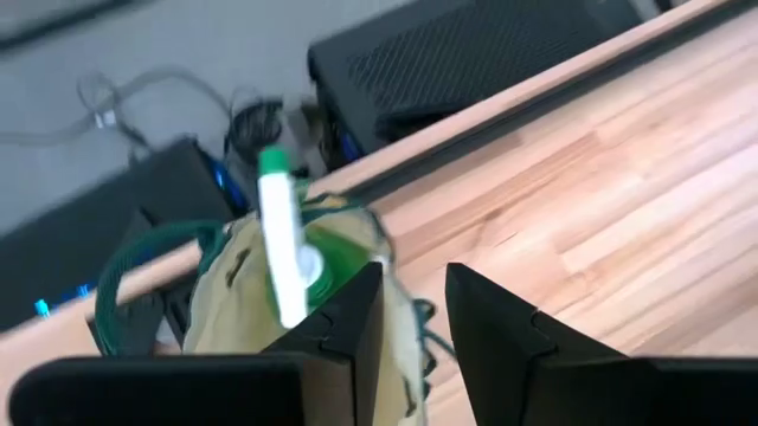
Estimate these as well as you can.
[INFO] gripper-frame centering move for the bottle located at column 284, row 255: 2.4in to the left; 1.3in down.
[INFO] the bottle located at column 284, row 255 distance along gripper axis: 3.3in.
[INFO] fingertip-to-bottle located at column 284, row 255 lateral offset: 2.4in to the left.
